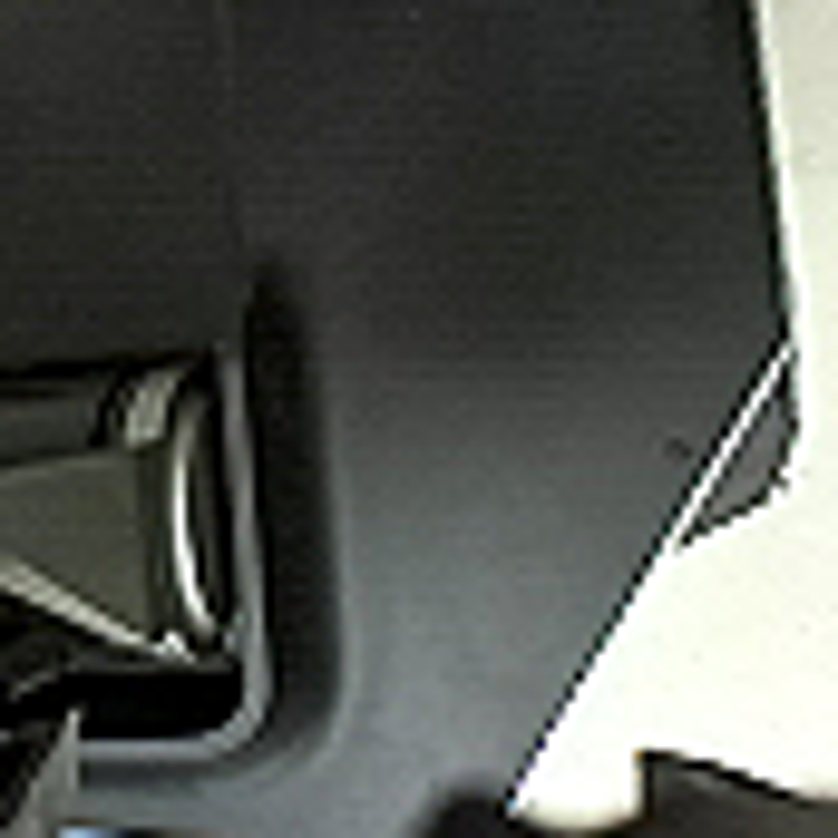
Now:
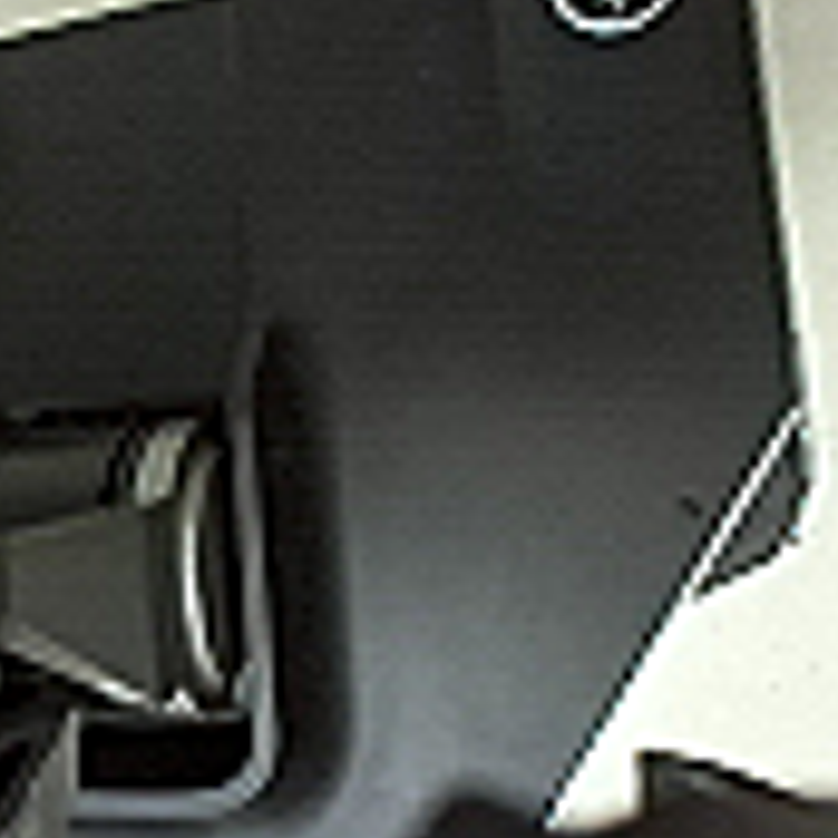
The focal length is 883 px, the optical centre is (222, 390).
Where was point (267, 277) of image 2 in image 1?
[256, 224]
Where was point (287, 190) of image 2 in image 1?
[276, 135]
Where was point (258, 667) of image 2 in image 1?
[248, 613]
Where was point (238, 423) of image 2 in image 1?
[228, 366]
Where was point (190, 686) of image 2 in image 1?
[180, 628]
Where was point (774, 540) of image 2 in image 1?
[764, 482]
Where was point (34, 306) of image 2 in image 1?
[23, 260]
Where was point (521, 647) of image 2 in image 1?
[510, 590]
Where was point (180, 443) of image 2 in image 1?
[170, 387]
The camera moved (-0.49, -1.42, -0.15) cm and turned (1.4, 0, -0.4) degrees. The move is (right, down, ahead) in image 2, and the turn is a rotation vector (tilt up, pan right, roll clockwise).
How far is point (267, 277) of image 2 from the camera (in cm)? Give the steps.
In image 1: (256, 224)
Lens distortion: small
With the camera's turn undone = (256, 224) rotated by (-1.4, 0, 0.4) degrees = (257, 246)
Shift in y = 246 - 277 = -31 px
Pixels from centre = 246 - 390 = -144 px
Depth = (focal length × move down - pixels from centre × move ahead) / shift = (883 × (-1.42) - (-144) × (-0.15)) / (-31) = (-1253.86 - 21.6) / (-31) = -1275.46 / (-31) = 41.1 cm
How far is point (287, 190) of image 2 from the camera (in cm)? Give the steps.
In image 1: (276, 135)
Lens distortion: small
With the camera's turn undone = (276, 135) rotated by (-1.4, 0, 0.4) degrees = (277, 159)
Shift in y = 159 - 190 = -31 px
Pixels from centre = 159 - 390 = -231 px
Depth = (focal length × move down - pixels from centre × move ahead) / shift = (883 × (-1.42) - (-231) × (-0.15)) / (-31) = (-1253.86 - 34.65) / (-31) = -1288.51 / (-31) = 41.6 cm
